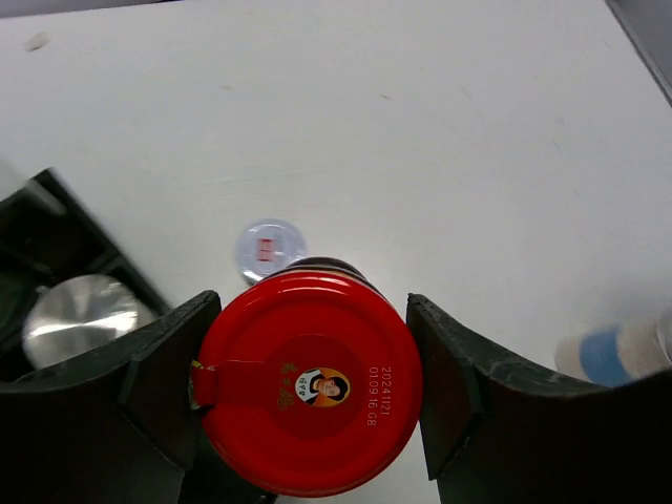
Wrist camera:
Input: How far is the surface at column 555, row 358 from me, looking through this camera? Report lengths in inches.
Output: 16.7 inches, roughly.
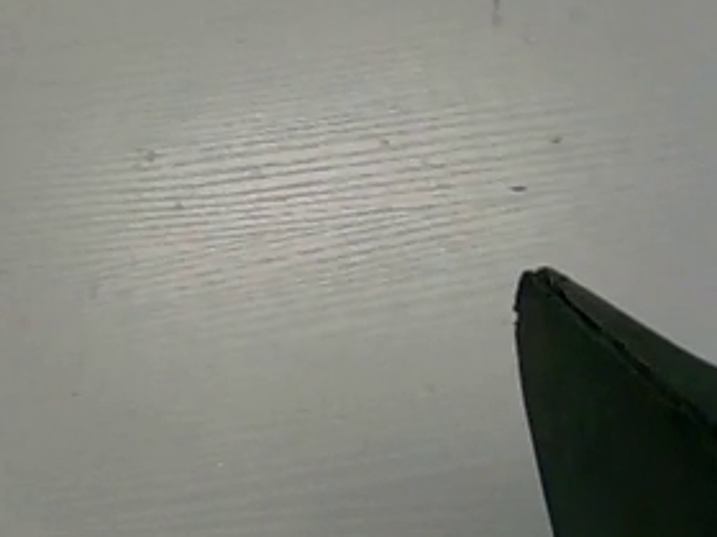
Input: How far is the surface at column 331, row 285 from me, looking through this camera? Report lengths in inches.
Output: 14.6 inches, roughly.
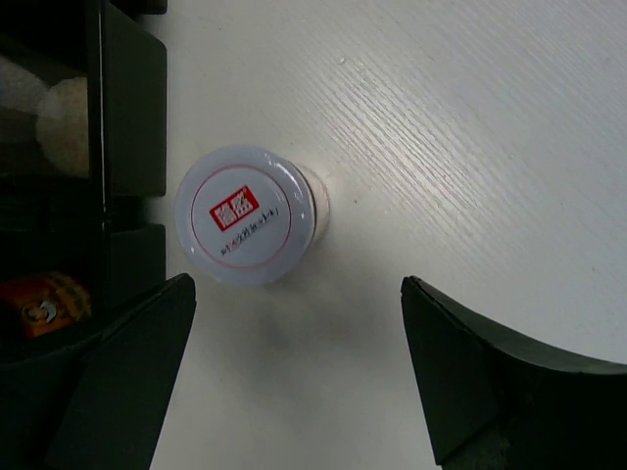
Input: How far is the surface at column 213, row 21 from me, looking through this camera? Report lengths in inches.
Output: 9.8 inches, roughly.
